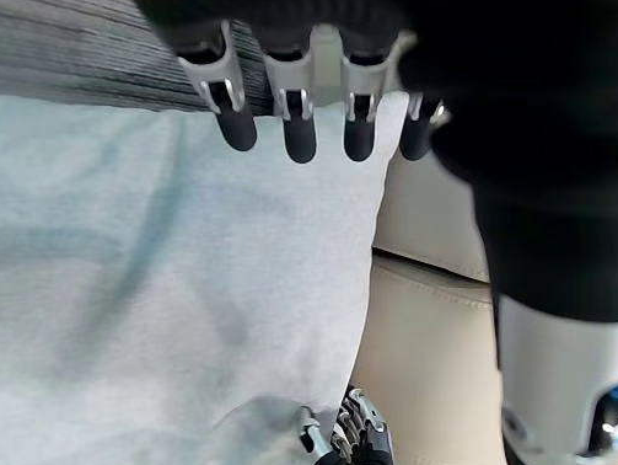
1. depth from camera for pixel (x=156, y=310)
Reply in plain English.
Pixel (x=156, y=310) is at a depth of 28.3 cm.
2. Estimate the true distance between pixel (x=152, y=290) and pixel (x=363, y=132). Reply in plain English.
distance from pixel (x=152, y=290) to pixel (x=363, y=132) is roughly 19.0 cm
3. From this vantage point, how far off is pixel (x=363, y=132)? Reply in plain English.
From the lens, pixel (x=363, y=132) is about 18.1 cm away.
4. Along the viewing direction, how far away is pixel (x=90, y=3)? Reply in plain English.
The picture puts pixel (x=90, y=3) at a depth of 45.3 cm.
